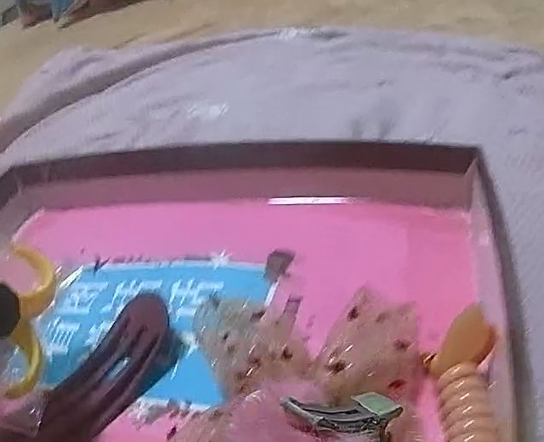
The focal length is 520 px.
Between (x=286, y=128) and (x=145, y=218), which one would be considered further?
(x=286, y=128)

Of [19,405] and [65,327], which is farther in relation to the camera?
[65,327]

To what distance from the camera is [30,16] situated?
4.532 feet

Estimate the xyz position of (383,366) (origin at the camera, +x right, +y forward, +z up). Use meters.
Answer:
(0.035, 0.157, -0.045)

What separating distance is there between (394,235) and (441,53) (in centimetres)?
30.7

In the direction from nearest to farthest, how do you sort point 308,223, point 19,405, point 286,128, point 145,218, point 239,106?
point 19,405, point 308,223, point 145,218, point 286,128, point 239,106

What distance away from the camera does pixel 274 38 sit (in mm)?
565

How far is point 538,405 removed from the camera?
168mm

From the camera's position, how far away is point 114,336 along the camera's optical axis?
214mm

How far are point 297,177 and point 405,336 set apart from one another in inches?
5.70

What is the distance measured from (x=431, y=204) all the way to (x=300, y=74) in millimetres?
232

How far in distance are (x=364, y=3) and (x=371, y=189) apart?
0.574m

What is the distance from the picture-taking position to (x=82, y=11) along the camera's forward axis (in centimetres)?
121.0

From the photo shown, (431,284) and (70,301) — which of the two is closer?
(431,284)

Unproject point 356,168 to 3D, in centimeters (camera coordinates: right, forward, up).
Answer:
(4.6, 28.6, 3.0)

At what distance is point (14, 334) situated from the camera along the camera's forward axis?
173 mm

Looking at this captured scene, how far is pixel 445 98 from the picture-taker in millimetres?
398

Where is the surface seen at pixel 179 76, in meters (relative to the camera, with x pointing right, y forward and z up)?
(-0.091, 0.505, 0.147)

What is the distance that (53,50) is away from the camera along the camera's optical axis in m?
0.939

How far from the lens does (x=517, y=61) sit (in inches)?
18.42

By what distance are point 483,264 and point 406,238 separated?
0.047 meters

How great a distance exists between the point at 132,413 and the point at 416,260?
14.9 cm

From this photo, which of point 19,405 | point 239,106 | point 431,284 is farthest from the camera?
point 239,106
